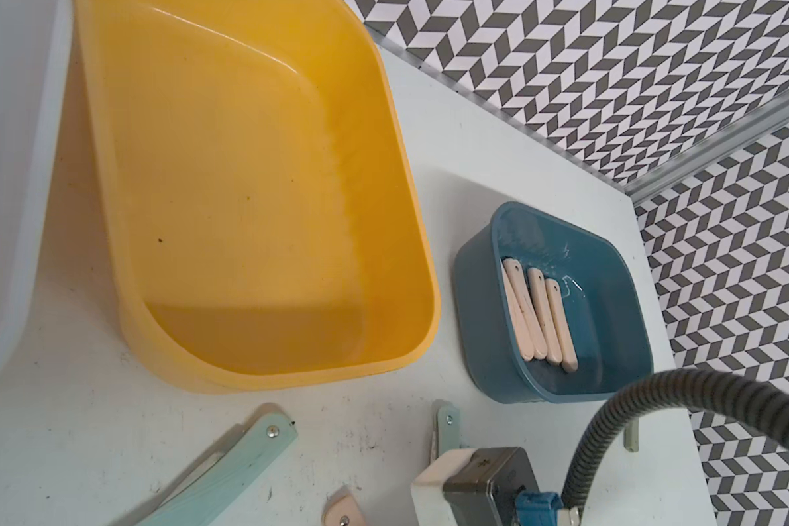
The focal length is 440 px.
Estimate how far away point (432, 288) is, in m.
0.285
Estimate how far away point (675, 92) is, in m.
0.614
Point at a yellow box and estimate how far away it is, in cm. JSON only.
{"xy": [275, 275], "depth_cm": 28.3}
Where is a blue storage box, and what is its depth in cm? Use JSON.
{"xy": [526, 234], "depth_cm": 43.8}
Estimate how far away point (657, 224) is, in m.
0.814
